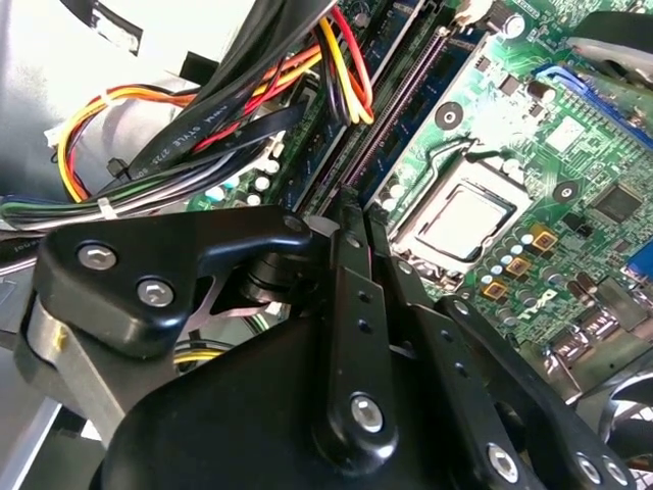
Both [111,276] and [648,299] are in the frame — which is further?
[648,299]

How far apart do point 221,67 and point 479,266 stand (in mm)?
166

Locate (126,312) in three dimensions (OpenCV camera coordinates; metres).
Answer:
(-0.032, 0.011, 0.066)

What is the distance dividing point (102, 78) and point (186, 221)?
116 mm

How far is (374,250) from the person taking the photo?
0.132 m

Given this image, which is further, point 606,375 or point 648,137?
point 606,375

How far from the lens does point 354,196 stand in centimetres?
16.3

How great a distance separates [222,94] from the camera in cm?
9.4

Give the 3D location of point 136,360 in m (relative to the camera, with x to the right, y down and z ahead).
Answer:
(-0.032, 0.020, 0.069)

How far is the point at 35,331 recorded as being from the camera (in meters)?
0.074

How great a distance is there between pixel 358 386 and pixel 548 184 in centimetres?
16.7

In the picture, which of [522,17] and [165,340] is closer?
[165,340]

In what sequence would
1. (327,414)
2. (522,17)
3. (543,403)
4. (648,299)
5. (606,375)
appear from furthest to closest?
(648,299) → (606,375) → (522,17) → (543,403) → (327,414)

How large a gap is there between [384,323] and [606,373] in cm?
18.3

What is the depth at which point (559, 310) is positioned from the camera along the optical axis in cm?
24.1

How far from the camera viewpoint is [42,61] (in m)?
0.164

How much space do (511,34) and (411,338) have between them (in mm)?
125

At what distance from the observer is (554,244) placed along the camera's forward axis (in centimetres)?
21.1

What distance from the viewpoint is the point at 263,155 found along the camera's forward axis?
5.57 inches

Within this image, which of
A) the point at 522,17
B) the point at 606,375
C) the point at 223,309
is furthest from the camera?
the point at 606,375

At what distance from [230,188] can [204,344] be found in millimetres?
86

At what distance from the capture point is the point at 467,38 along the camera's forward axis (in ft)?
0.455

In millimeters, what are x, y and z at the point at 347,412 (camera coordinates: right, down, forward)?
(3, 26, 62)
